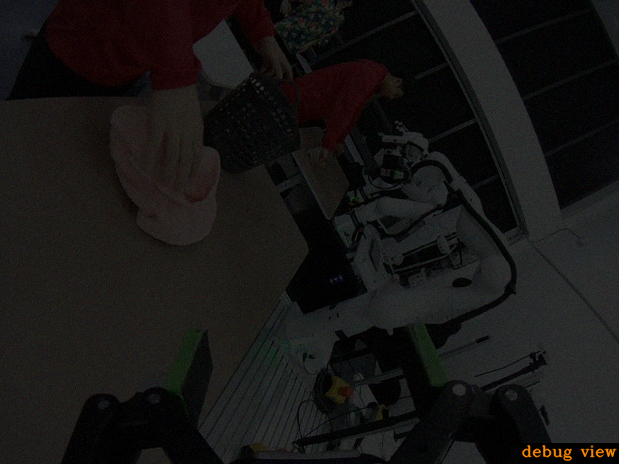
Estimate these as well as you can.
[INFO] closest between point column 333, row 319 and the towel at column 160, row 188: The towel at column 160, row 188.
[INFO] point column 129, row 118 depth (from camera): 52.5 centimetres.
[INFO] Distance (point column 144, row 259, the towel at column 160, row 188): 12.1 centimetres.
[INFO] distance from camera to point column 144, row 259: 54.1 centimetres.
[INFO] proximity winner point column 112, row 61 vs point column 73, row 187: Point column 73, row 187.
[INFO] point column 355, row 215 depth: 213.2 centimetres.
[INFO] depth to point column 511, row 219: 464.4 centimetres.
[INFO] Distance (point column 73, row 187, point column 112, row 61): 30.8 centimetres.
